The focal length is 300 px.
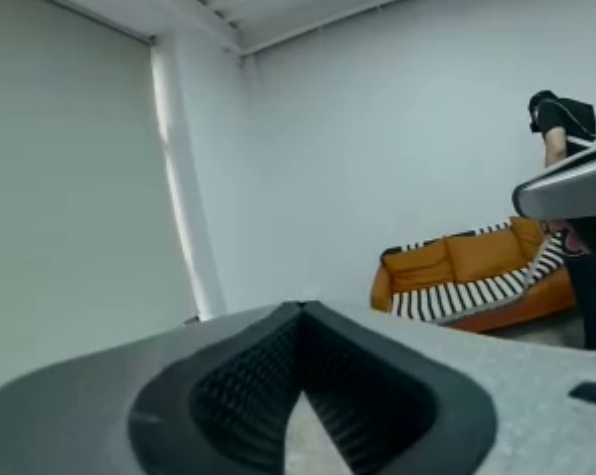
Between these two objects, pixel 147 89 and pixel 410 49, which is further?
pixel 410 49

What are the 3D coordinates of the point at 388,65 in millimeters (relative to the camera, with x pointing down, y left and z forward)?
(-1504, -829, 2331)

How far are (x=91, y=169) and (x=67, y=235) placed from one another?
38.2 centimetres

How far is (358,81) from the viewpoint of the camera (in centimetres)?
244.5

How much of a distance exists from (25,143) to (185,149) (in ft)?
3.30

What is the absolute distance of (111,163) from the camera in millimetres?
1524

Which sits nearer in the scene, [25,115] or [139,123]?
[25,115]

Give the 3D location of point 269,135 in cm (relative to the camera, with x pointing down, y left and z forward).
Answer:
(-98.3, 27.5, 280.0)

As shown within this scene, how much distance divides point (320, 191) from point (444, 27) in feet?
6.28

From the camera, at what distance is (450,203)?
96.07 inches

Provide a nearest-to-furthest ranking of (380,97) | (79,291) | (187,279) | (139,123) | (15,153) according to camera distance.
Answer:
(15,153) → (79,291) → (139,123) → (187,279) → (380,97)

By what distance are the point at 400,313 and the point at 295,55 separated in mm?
2460

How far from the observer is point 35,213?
43.93 inches

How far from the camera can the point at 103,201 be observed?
4.827 ft

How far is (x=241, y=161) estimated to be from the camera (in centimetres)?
250.4

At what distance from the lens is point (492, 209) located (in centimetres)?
233.6

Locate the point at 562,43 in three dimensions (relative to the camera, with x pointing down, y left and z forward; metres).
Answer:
(-1.544, -2.395, 1.786)

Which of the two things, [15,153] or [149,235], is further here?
[149,235]

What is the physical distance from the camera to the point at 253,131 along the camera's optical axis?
281.0cm

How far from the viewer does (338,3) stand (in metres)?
2.19

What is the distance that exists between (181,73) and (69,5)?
0.88 meters

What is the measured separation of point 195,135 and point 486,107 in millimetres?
2383

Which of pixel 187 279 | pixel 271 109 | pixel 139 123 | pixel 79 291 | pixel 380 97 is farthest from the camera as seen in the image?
pixel 271 109
